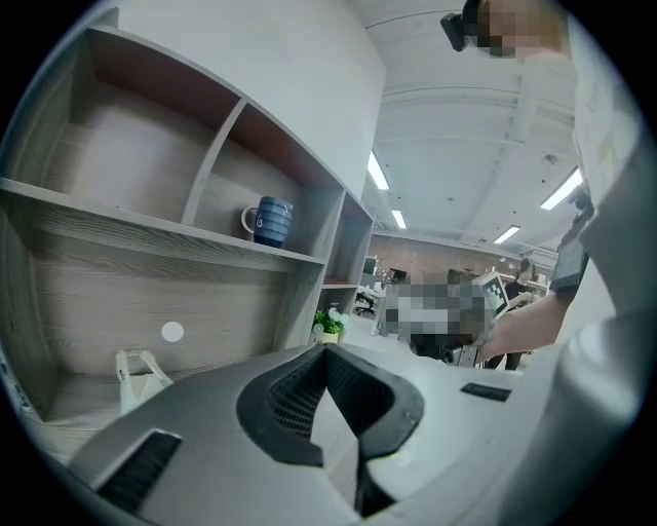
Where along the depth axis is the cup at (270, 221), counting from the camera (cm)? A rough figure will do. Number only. 30
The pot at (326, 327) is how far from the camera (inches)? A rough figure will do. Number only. 22
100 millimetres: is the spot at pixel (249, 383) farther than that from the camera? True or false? False.
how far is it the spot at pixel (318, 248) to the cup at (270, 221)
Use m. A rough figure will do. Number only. 0.17
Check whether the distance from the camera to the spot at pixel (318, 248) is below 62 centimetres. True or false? True.
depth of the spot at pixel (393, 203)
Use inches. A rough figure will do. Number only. 144
